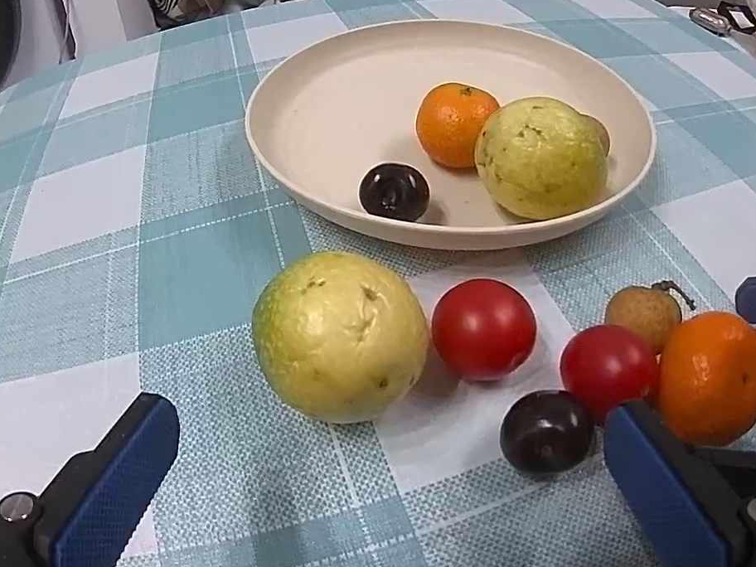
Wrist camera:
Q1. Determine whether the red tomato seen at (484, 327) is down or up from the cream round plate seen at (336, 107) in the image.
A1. Down

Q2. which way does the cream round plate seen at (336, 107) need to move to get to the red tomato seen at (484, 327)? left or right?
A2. Right

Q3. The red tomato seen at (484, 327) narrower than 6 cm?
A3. Yep

